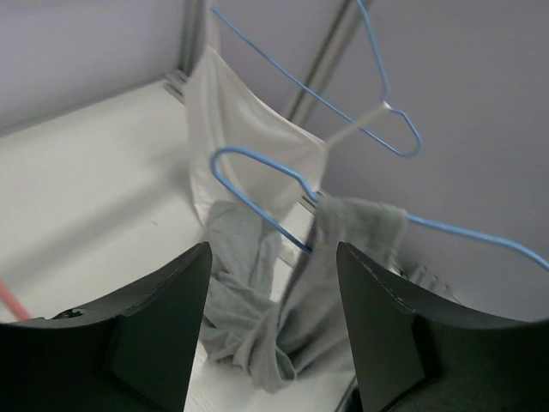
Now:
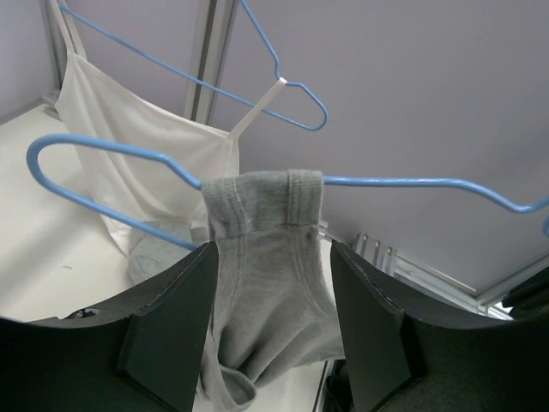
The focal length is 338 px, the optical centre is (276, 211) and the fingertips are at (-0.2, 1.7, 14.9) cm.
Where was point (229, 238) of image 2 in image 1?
[325, 243]
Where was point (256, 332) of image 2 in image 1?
[316, 322]
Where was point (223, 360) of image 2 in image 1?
[279, 338]
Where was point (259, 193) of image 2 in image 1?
[357, 217]
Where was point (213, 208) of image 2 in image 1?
[321, 219]
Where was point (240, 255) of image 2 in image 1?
[328, 257]
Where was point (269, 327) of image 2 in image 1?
[327, 321]
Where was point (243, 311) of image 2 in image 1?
[314, 298]
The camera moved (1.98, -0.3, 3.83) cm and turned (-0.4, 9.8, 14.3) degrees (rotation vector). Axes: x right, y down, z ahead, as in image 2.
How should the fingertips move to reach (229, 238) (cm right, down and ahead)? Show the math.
Same point in image 1: (325, 243)
Lens distortion: small
With the camera's turn undone = (325, 243) rotated by (0.4, -9.8, -14.3) degrees = (273, 234)
Parallax in x = 273 - 229 = 44 px
Pixels from centre = 273 - 276 = -3 px
Depth = (focal length · move right - pixels from centre · move ahead) / parallax = (338 · 1.98 - (-3) · 3.83) / 44 = (669.24 - (-11.49)) / 44 = 680.73 / 44 = 15.5 cm
Right of the camera = (x - centre x) · depth / focal length = (229 - 276) · 15.5 / 338 = -2.2 cm
Down from the camera = (y - centre y) · depth / focal length = (238 - 211) · 15.5 / 338 = 1.2 cm
Offset = (right, down, depth) - fingertips = (-2.2, 1.2, 15.5) - (-0.2, 1.7, 14.9) = (-2.0, -0.5, 0.6) cm
Between the fingers? maybe
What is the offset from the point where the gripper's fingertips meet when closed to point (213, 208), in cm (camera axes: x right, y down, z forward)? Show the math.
Same point in image 1: (321, 219)
Lens distortion: small
With the camera's turn undone = (321, 219) rotated by (0.4, -9.8, -14.3) degrees = (264, 212)
Parallax in x = 264 - 213 = 51 px
Pixels from centre = 264 - 276 = -12 px
Depth = (focal length · move right - pixels from centre · move ahead) / parallax = (338 · 1.98 - (-12) · 3.83) / 51 = (669.24 - (-45.96)) / 51 = 715.2 / 51 = 14.0 cm
Right of the camera = (x - centre x) · depth / focal length = (213 - 276) · 14.0 / 338 = -2.6 cm
Down from the camera = (y - centre y) · depth / focal length = (208 - 211) · 14.0 / 338 = -0.1 cm
Offset = (right, down, depth) - fingertips = (-2.6, -0.1, 14.0) - (-0.2, 1.7, 14.9) = (-2.4, -1.8, -0.9) cm
Between the fingers? no
